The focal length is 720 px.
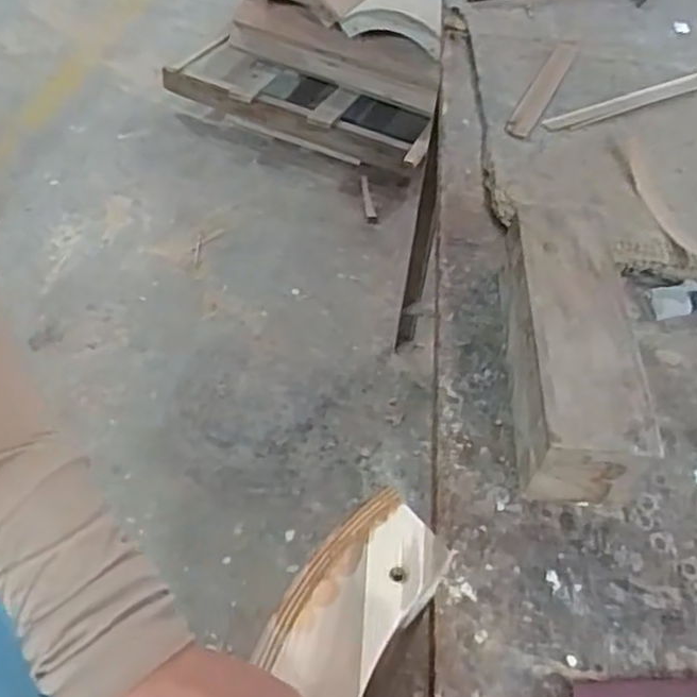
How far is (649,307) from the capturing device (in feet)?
1.840

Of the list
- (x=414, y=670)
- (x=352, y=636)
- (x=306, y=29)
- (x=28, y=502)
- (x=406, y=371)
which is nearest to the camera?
(x=28, y=502)

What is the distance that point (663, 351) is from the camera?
543mm

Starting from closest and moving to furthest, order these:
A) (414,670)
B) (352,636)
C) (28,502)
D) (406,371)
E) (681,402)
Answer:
(28,502) → (352,636) → (681,402) → (414,670) → (406,371)

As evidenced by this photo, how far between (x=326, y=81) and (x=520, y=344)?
1736 millimetres

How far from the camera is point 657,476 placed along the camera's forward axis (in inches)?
18.65

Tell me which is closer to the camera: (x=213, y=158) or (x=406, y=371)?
(x=406, y=371)

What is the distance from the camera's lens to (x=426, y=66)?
1.871 metres

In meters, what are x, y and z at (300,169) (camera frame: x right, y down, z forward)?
(-0.136, -0.498, 1.972)

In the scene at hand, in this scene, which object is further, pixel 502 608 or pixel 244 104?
pixel 244 104

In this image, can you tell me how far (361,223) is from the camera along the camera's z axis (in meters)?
1.859

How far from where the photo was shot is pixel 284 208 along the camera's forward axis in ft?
6.184

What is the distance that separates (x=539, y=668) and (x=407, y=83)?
5.746 ft

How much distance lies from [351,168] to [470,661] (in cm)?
170.3

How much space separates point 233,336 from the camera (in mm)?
1610

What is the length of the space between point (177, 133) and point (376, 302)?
0.820 m

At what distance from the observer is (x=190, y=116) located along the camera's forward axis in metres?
2.088

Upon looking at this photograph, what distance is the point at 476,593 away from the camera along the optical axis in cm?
41.6

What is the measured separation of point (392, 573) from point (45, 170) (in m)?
1.899

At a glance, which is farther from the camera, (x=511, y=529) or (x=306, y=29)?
(x=306, y=29)

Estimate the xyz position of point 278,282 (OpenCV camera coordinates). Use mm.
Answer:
(-170, -162, 1729)

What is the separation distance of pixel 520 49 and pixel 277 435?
0.895 m

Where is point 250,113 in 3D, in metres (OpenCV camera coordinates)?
(-0.284, -0.677, 2.028)
